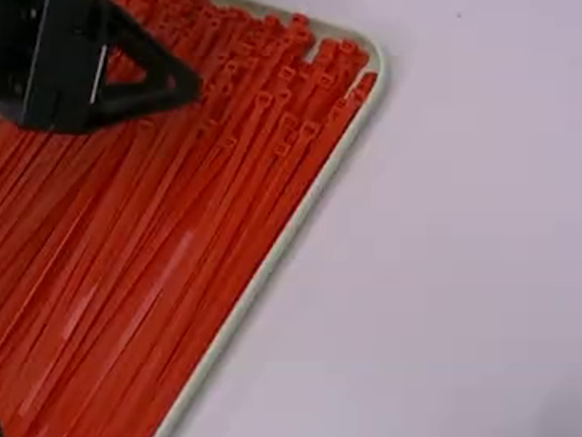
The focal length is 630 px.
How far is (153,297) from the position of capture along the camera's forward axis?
0.347 meters

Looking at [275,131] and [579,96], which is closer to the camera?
[579,96]

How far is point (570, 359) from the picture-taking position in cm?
26.4

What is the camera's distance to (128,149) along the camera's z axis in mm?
393

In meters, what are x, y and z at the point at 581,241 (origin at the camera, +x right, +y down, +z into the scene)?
(0.132, 0.010, 0.281)

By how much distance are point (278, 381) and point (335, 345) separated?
0.034 m

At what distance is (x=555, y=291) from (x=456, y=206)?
6.2 centimetres

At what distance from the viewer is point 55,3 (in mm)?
262

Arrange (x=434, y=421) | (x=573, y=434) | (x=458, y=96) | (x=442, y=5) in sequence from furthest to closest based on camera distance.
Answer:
(x=442, y=5), (x=458, y=96), (x=434, y=421), (x=573, y=434)

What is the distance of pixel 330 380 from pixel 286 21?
0.220 meters

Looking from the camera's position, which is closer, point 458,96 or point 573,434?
point 573,434

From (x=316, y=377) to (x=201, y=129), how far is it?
0.528 ft

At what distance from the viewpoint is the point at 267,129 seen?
35.3 centimetres

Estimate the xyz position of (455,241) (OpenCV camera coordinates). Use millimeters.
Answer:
(80, 11, 303)

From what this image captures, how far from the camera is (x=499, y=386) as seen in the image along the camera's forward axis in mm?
271

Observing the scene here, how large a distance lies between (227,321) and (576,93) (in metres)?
0.210

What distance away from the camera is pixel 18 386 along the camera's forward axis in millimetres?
360

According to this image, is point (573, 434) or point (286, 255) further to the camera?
point (286, 255)

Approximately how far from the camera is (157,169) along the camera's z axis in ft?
1.233

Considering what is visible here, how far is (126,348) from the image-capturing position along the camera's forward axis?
1.119 feet

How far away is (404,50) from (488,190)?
0.103m

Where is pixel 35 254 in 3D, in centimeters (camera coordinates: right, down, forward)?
(-16.0, 2.2, 39.4)

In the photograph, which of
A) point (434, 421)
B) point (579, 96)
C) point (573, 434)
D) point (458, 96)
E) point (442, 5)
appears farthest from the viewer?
point (442, 5)
